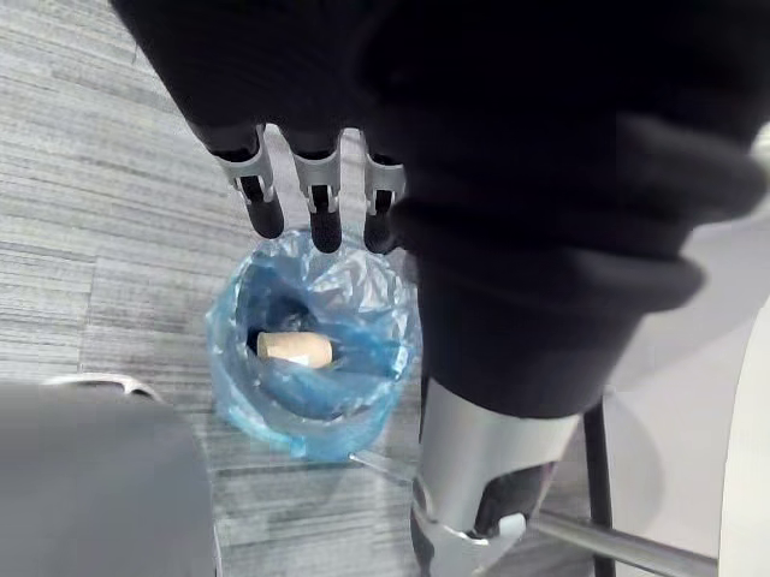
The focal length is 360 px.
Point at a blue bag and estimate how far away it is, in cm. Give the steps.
Pixel: (325, 414)
Endpoints: (221, 293), (400, 390)
Span in the image = sqrt((400 - 221)**2 + (390 - 293)**2) = 204 px
Physical span ~ 21.7 cm
Depth = focal length * physical span / span in the image = 360 * 21.7 / 204 = 38.3 cm
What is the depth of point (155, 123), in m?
0.557
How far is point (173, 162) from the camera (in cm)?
56.0
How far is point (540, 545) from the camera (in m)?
0.785
